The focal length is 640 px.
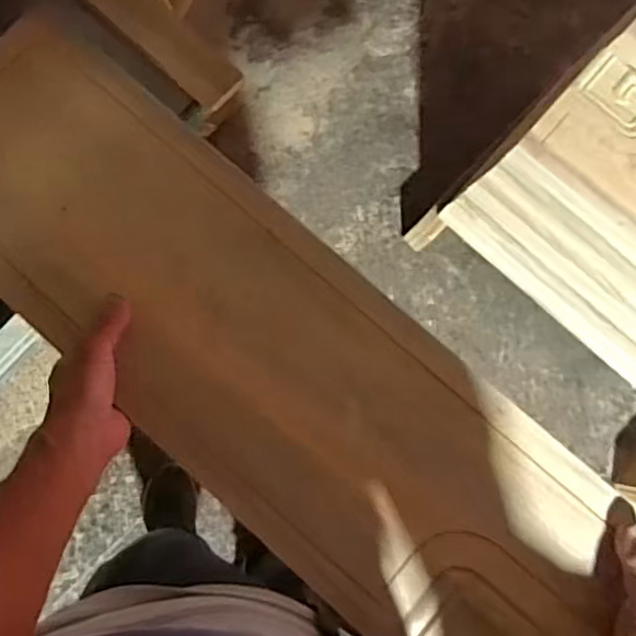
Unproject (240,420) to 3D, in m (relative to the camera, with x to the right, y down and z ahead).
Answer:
(-0.068, 0.082, 0.516)

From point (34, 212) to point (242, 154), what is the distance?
962mm

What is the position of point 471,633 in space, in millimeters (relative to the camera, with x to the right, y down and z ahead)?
(111, 241, 524)

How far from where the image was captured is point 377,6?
59.41 inches

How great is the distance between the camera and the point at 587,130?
1.040m

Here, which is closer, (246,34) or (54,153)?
(54,153)

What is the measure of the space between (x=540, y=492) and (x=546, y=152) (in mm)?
629

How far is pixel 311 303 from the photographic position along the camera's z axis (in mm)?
527

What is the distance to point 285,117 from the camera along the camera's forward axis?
145.1 cm

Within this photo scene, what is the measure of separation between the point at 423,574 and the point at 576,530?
12.5 centimetres

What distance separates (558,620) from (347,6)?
4.510 ft

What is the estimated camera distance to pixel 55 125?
1.711ft

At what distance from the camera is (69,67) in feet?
1.771

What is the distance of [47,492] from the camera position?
0.411 meters

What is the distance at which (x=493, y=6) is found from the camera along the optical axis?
5.250 ft

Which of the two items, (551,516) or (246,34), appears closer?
(551,516)

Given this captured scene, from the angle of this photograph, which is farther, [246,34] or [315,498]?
[246,34]

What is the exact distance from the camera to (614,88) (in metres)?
1.045

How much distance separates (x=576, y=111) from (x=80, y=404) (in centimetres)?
90.0

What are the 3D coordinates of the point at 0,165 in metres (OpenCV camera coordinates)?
(-0.270, -0.128, 0.500)

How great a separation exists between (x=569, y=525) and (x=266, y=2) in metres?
1.311
